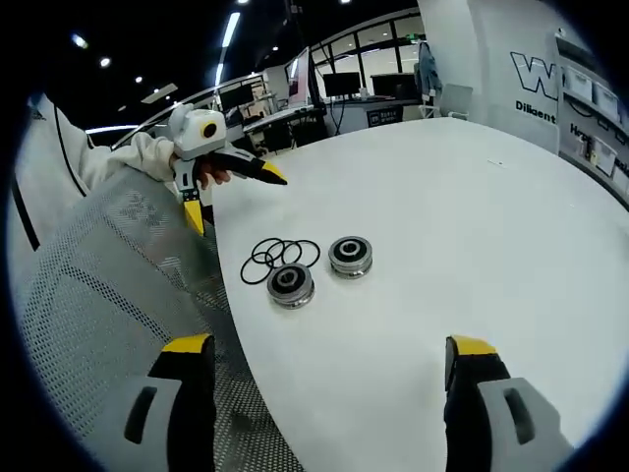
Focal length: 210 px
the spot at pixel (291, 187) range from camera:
37.2 cm
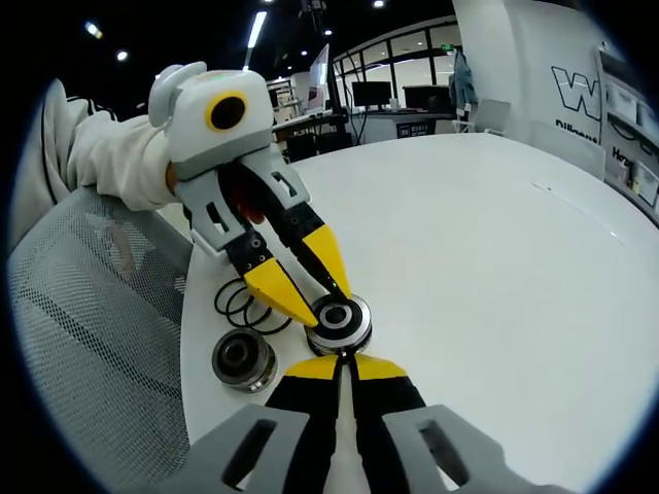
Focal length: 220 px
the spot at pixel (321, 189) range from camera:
34.0 cm
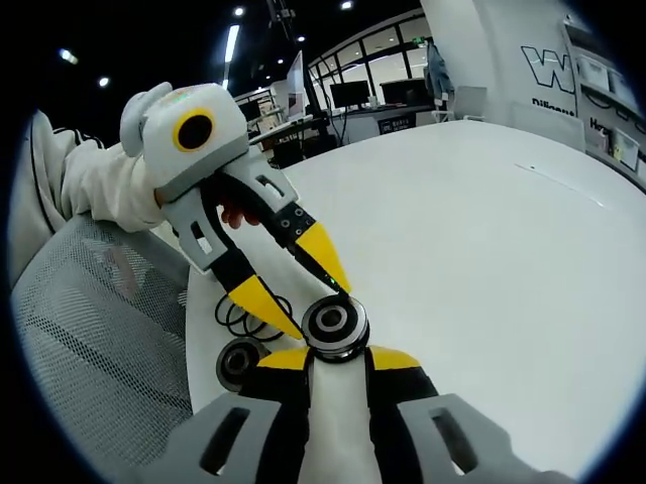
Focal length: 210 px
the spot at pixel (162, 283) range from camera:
22.1 cm
